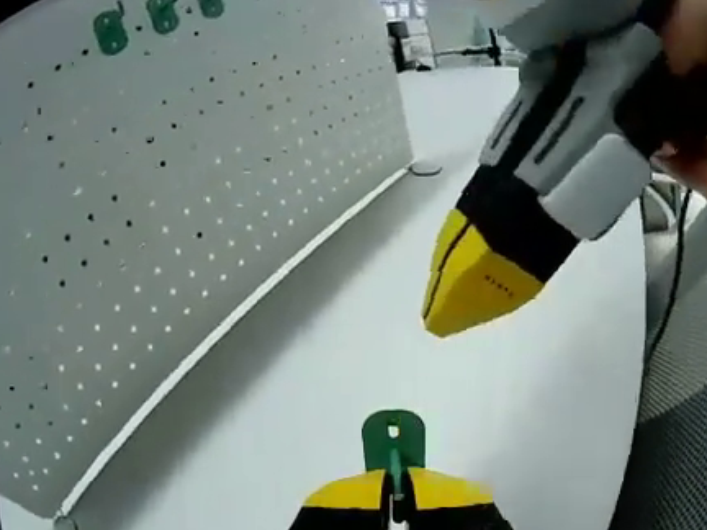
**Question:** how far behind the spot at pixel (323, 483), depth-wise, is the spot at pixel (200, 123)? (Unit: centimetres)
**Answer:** 8.4 cm

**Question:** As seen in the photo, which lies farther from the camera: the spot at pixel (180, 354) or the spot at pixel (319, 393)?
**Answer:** The spot at pixel (180, 354)

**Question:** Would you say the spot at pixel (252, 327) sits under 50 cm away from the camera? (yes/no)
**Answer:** Yes

